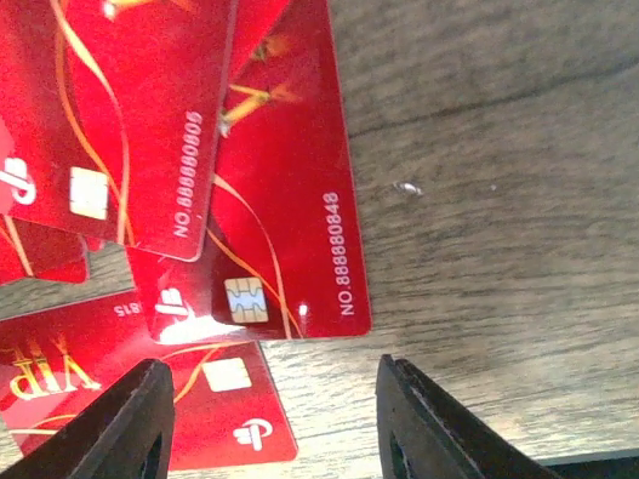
Does the red credit card at (44, 363) come after or before the image centre in a left-to-right scan?
before

Measuring sideways from the glossy red card at (106, 24), which edge of the frame, left or right, could a ruler reach only in the longest distance?
right

Which edge of the photo, left or right, is the glossy red card at (106, 24) nearer to?
left

